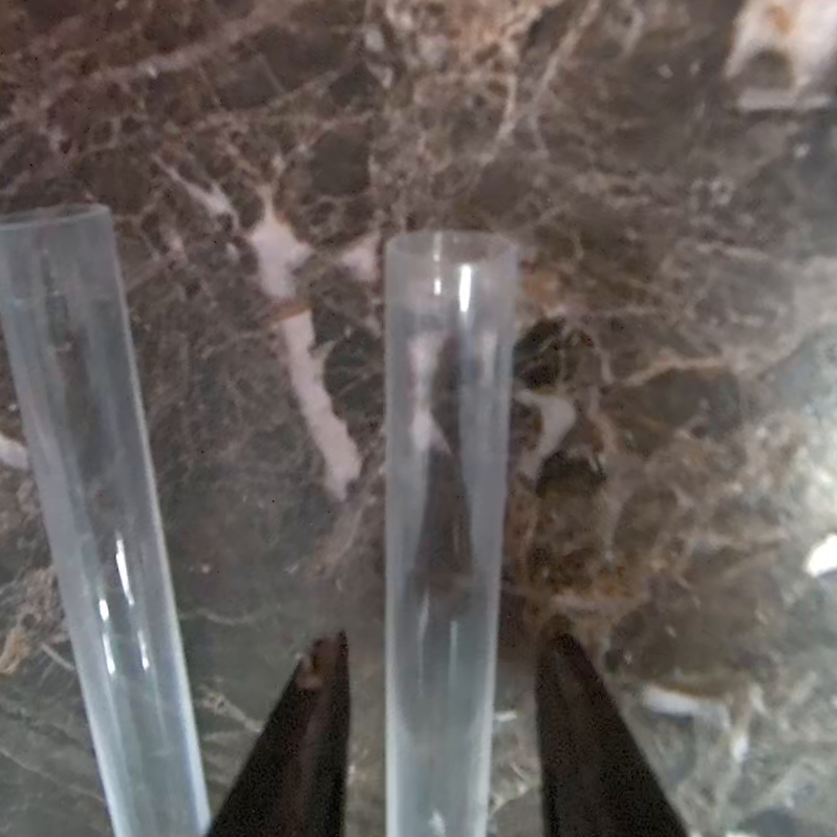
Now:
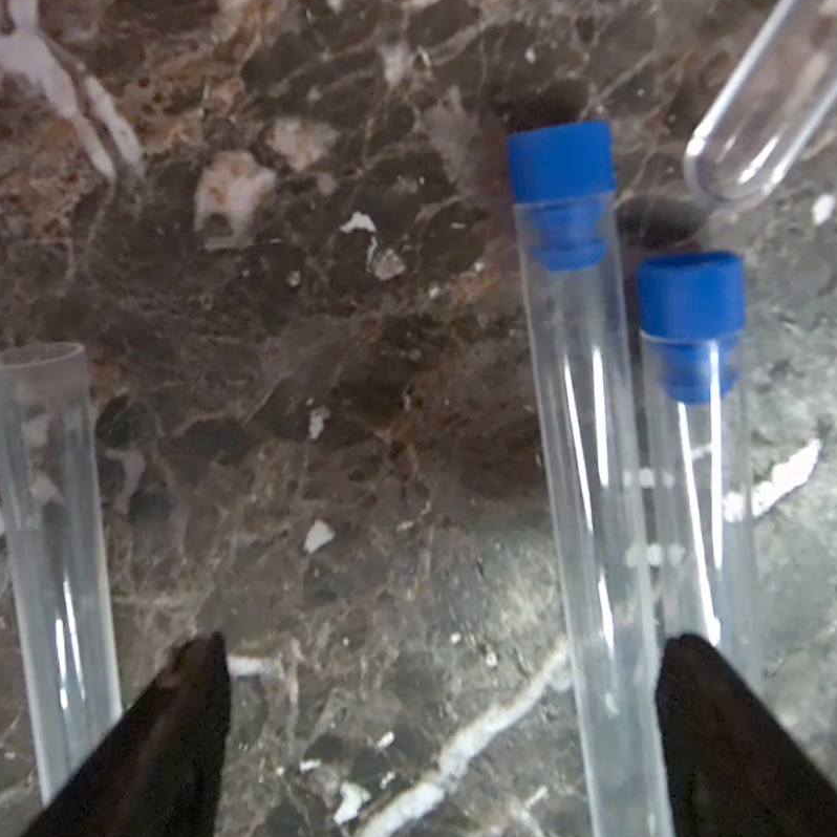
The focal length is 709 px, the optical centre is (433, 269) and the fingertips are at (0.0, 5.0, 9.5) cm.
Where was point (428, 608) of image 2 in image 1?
out of view
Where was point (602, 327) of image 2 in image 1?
out of view
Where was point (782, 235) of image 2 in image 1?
out of view
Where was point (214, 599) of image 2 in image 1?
[645, 611]
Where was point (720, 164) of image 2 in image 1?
out of view
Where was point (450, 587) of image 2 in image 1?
out of view
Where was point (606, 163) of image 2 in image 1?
out of view
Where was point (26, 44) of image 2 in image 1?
out of view
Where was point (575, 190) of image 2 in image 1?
out of view
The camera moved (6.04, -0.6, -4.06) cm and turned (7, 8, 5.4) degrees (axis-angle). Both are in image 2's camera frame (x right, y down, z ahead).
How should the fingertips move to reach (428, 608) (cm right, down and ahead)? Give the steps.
Match in image 1: out of view, so can't triangulate
Depth by eye: about 12.8 cm
Right of the camera: about -0.1 cm
Down from the camera: about 5.7 cm
From the fingertips = (right, down, depth) - fingertips = (-0.1, 5.7, 12.8) - (0.0, 5.0, 9.5) = (-0.1, 0.7, 3.3) cm
Is that point where the fingertips would close? no
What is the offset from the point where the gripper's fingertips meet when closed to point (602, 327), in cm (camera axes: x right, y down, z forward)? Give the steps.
Match in image 1: out of view, so can't triangulate
Depth by eye: about 11.2 cm
Right of the camera = (x - centre x) * depth / focal length = (602 - 433) * 11.2 / 709 = 2.7 cm
Down from the camera = (y - centre y) * depth / focal length = (327 - 269) * 11.2 / 709 = 0.9 cm
From the fingertips = (right, down, depth) - fingertips = (2.7, 0.9, 11.2) - (0.0, 5.0, 9.5) = (2.7, -4.1, 1.7) cm
Is that point where the fingertips would close? no
